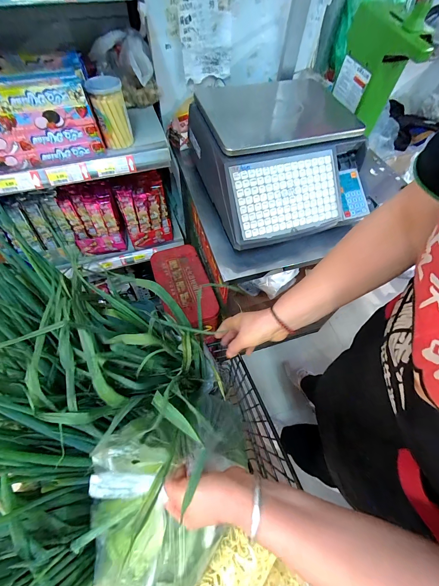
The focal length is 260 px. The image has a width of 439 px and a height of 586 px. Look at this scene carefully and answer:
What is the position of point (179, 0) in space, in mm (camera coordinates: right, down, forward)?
(-94, -693, 607)

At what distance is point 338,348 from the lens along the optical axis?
1.148 metres

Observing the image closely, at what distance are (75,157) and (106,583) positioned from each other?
0.791 metres

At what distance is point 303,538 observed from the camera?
25.3cm

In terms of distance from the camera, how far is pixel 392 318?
31.1 cm

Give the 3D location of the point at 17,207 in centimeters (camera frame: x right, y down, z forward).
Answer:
(-61.2, -25.8, 78.0)

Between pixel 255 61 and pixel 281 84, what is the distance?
192 mm

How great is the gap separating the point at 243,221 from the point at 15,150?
52.1cm

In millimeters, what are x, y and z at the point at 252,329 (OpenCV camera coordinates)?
(54, 59, 423)

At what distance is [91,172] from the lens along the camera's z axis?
63.9 cm

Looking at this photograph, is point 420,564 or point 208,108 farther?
point 208,108

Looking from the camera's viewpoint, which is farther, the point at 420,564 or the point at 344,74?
the point at 344,74

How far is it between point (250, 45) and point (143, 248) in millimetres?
691

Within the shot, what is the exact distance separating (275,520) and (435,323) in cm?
25.0

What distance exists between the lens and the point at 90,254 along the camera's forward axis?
0.907 m

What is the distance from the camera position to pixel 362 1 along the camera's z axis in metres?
0.781

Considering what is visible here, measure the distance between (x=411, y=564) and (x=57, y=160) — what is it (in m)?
0.851

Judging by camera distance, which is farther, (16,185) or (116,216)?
(116,216)

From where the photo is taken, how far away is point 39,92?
0.498 metres

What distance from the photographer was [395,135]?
3.669ft

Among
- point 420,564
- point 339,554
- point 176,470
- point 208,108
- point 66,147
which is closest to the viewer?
point 420,564

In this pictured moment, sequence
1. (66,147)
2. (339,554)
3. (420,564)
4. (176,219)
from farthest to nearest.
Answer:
(176,219)
(66,147)
(339,554)
(420,564)

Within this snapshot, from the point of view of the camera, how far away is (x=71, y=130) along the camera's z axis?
0.566m
